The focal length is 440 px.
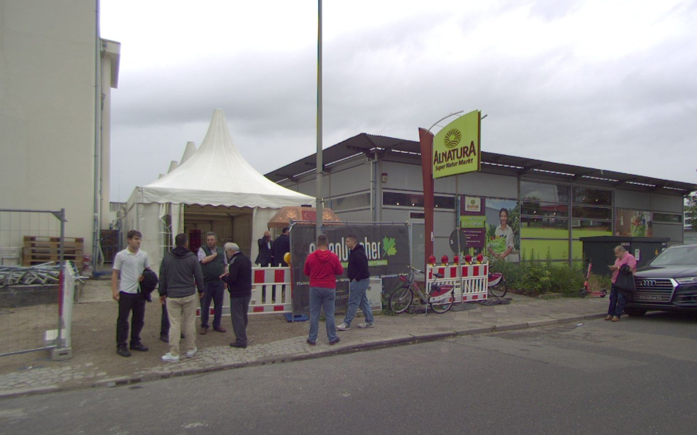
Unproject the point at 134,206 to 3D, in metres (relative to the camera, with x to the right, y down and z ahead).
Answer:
(-5.25, -0.26, 10.80)

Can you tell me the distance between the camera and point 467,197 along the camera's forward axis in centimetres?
1826

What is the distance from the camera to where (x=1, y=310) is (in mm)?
8520

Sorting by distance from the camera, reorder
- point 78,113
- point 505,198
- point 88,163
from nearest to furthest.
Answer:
point 78,113
point 88,163
point 505,198

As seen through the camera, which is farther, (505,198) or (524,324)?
(505,198)

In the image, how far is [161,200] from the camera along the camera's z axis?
36.3 ft

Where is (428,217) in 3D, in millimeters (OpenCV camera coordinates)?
(2655, 12, 14399)

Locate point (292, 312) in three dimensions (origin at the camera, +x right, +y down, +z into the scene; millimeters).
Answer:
(-1125, 1859, 8774)

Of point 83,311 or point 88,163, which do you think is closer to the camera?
point 83,311

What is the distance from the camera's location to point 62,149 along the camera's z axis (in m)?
12.0

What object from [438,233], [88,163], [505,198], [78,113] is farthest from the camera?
[505,198]

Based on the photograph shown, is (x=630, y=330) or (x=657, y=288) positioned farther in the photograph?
(x=657, y=288)

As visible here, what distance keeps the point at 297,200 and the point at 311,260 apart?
19.7ft

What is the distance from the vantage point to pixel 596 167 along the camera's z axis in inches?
801

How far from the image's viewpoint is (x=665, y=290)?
908cm

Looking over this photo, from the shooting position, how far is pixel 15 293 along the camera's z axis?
9043mm

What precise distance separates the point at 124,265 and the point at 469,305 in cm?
784

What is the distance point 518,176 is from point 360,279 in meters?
14.3

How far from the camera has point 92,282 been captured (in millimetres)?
10954

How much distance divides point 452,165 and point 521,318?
551cm

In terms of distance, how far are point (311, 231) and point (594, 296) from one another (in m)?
8.99

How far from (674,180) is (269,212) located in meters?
24.3

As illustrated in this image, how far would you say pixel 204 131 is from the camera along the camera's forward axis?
14.0 meters
